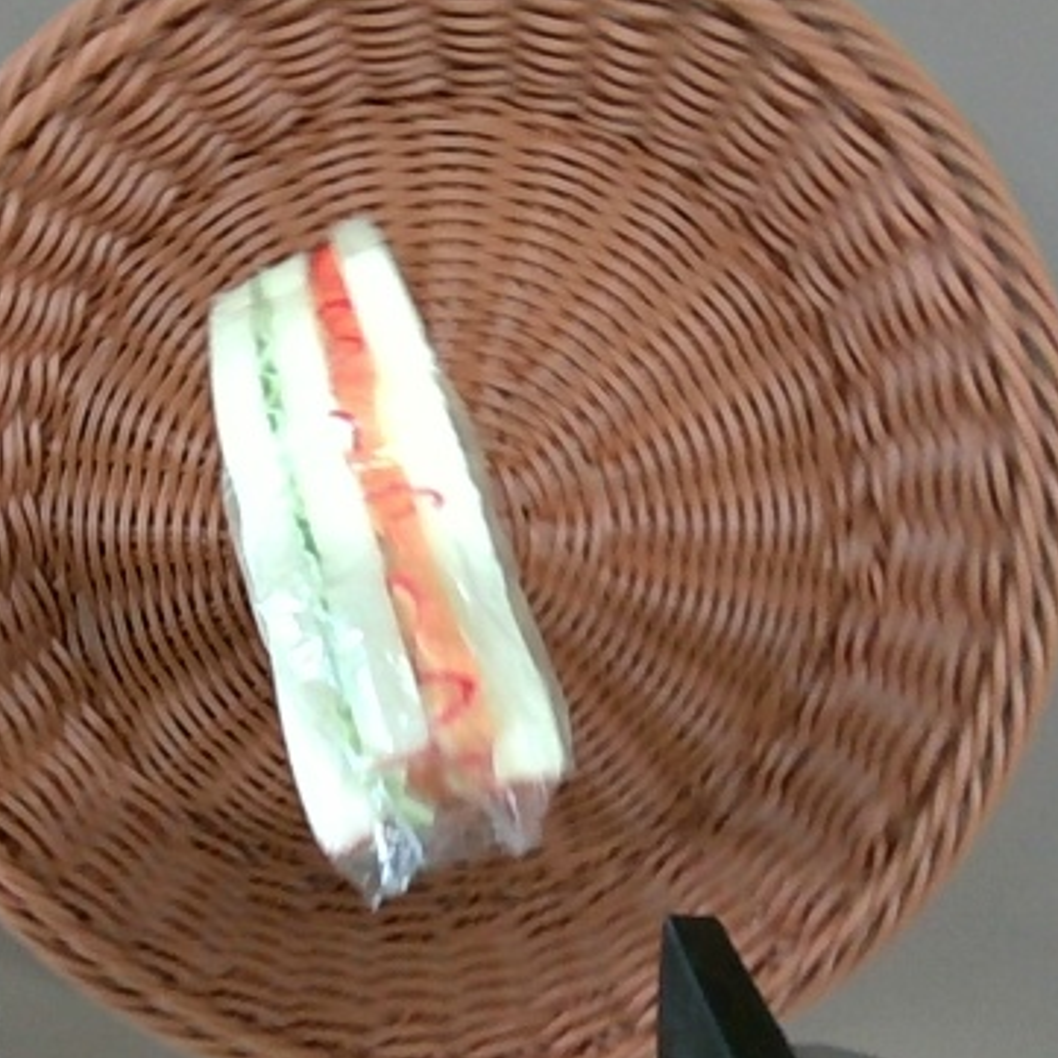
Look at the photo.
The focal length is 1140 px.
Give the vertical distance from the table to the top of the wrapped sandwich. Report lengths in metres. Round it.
It reaches 0.12 m.
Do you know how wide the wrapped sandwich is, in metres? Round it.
I'd say 0.05 m.
